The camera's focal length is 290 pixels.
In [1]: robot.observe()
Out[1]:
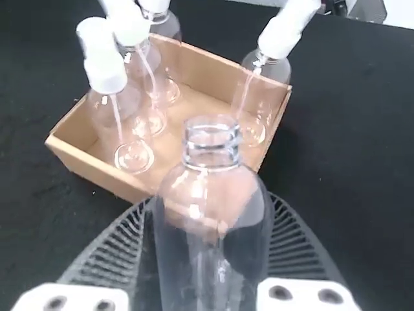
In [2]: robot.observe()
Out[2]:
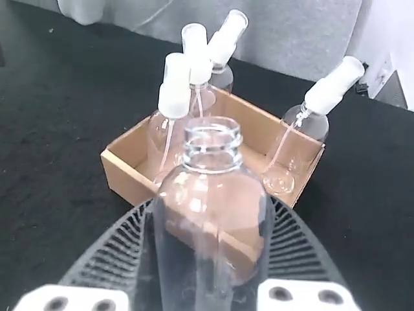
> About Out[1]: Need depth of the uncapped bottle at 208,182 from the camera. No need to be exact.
102 mm
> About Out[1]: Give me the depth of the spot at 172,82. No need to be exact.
290 mm
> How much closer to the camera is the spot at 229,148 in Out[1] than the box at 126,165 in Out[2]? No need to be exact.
140 mm
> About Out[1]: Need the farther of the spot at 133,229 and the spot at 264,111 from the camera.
The spot at 264,111
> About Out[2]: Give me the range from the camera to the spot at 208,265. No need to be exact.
100 mm
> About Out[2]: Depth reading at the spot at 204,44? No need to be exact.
212 mm
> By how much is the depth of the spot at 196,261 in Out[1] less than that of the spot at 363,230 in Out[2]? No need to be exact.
177 mm
